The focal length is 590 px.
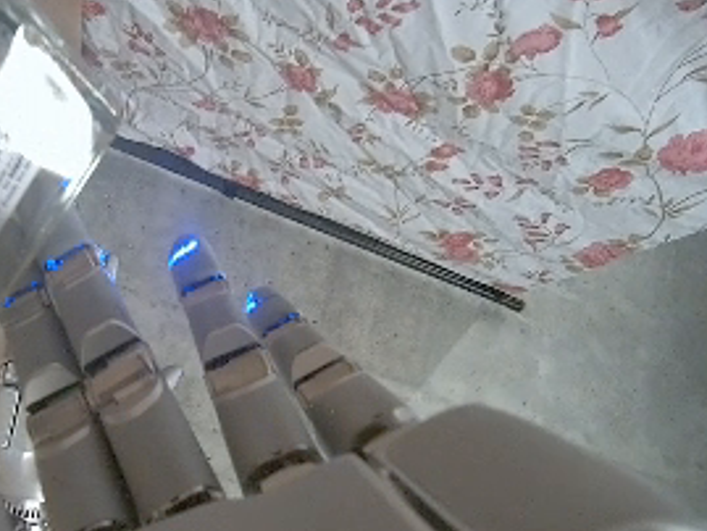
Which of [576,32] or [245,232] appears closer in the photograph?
[576,32]

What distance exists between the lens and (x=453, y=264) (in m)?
1.127

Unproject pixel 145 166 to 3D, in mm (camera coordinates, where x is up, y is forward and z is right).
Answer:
(162, 1002, -360)

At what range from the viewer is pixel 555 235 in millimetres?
991

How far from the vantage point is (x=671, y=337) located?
1.440 m

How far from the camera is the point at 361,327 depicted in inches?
44.26

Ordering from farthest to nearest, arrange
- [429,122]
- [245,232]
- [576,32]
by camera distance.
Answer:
[245,232], [429,122], [576,32]

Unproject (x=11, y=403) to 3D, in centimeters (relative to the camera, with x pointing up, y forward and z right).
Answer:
(-9.7, 40.9, -26.8)

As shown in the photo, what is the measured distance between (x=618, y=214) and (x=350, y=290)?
409 mm

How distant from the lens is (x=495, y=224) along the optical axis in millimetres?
987

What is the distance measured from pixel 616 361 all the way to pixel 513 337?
0.764ft

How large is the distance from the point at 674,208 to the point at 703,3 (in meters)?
0.309

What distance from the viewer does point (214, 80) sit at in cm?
76.9

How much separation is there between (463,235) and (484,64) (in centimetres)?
36.6

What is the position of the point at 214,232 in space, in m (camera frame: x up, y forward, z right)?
(0.055, 1.035, -0.246)

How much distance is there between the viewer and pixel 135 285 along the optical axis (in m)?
0.956

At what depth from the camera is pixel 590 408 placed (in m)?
1.307

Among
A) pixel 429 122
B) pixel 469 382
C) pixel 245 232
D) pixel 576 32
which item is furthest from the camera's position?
pixel 469 382

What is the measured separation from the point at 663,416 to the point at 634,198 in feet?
2.215

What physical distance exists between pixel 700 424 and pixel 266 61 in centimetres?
115.7

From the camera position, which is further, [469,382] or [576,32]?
[469,382]

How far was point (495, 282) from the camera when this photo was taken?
117.0 centimetres

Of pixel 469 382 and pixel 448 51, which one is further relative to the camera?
pixel 469 382
